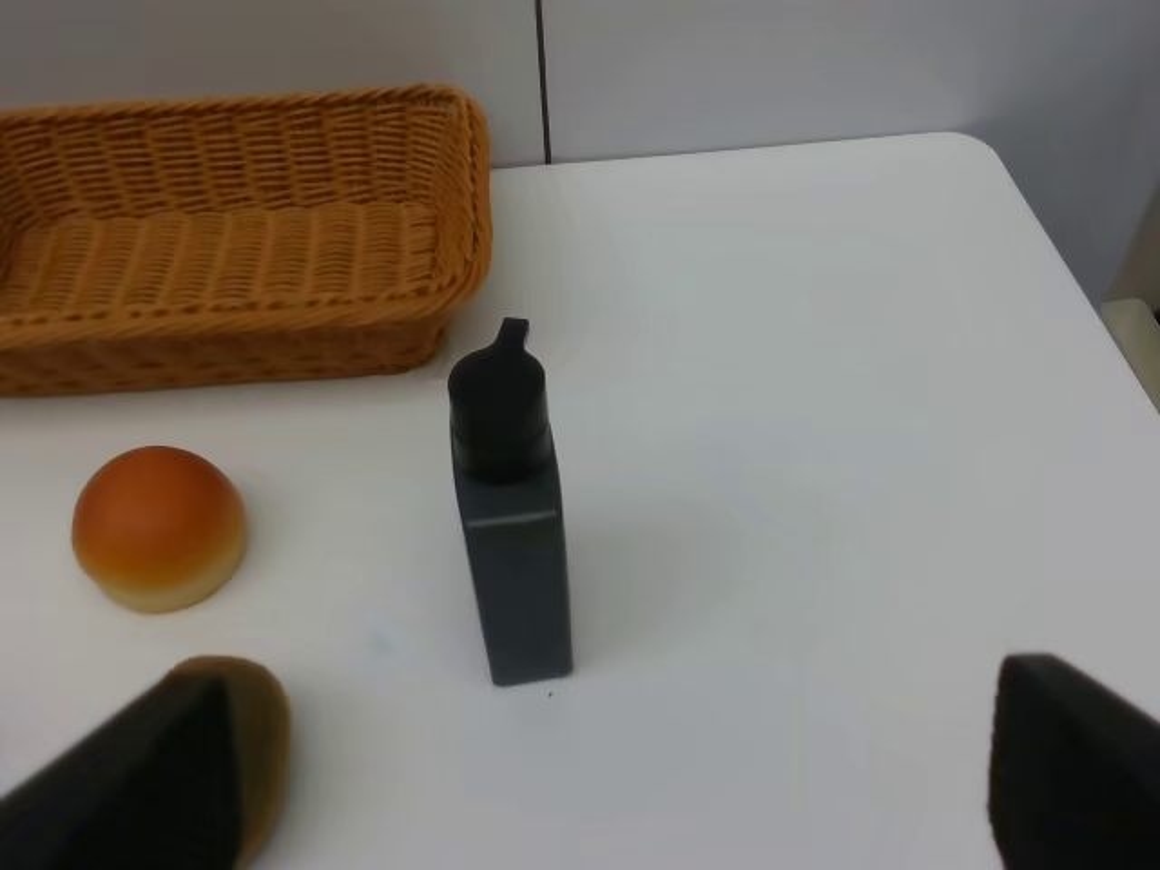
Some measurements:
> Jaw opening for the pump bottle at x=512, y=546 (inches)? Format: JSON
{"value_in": 1.3}
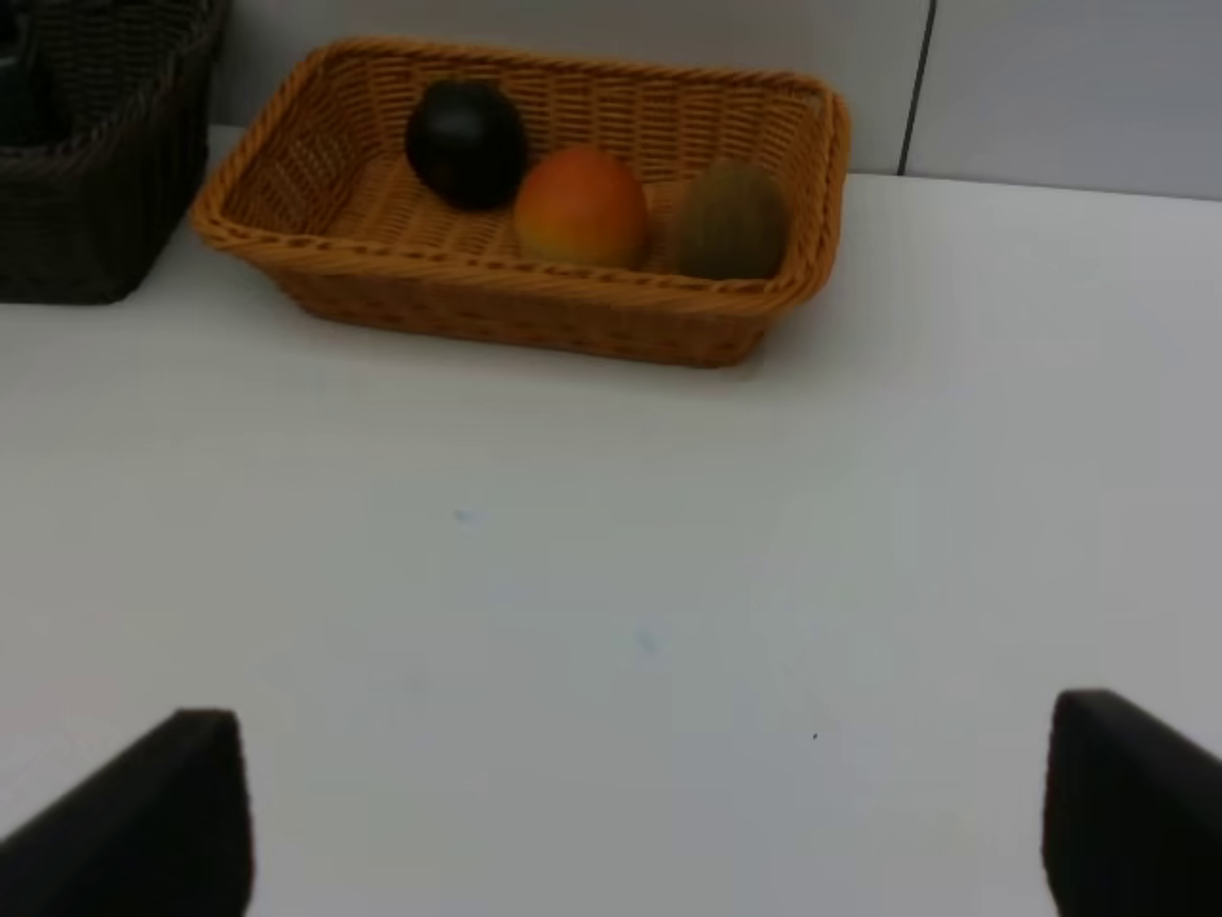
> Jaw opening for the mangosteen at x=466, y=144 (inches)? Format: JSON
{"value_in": 2.5}
